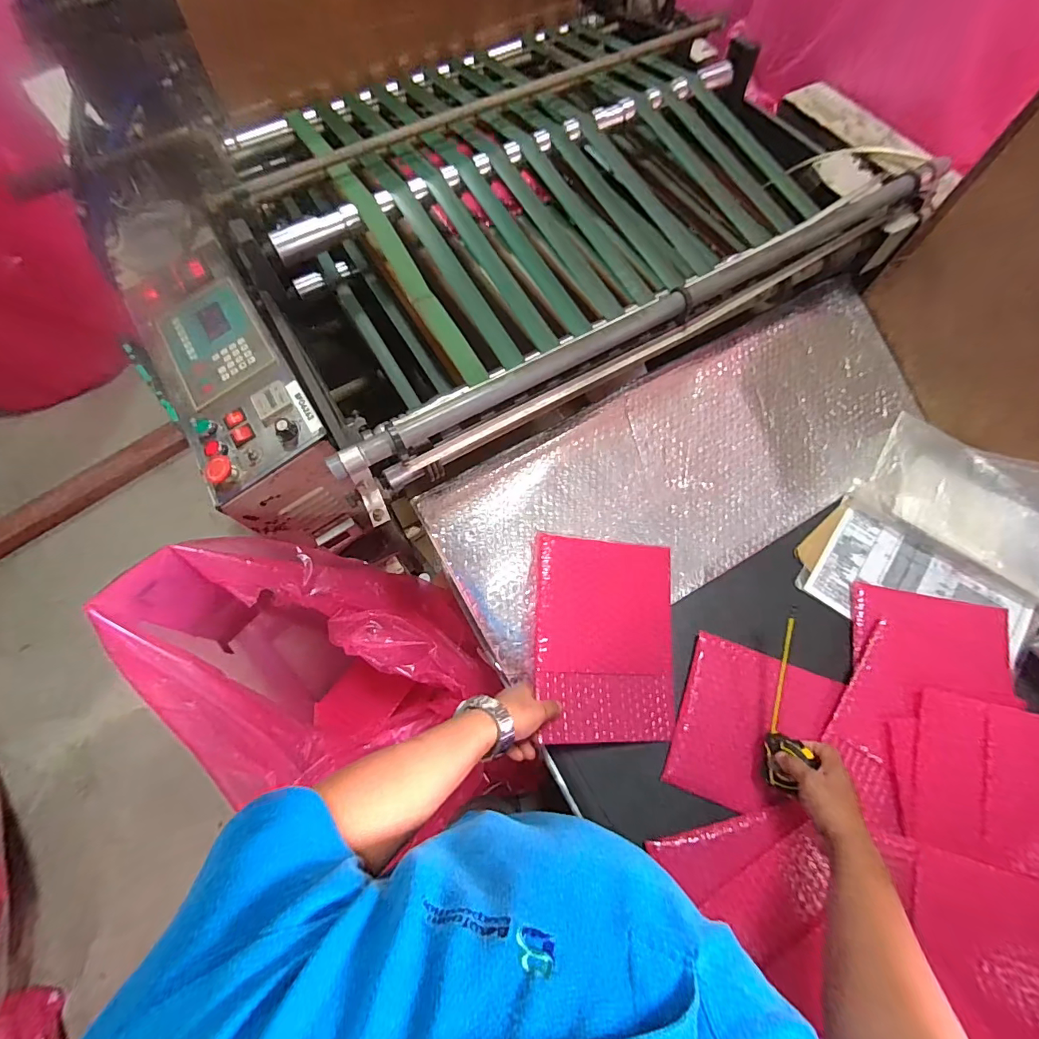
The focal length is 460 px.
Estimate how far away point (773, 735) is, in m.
0.544
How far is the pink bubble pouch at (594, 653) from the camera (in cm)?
63.2
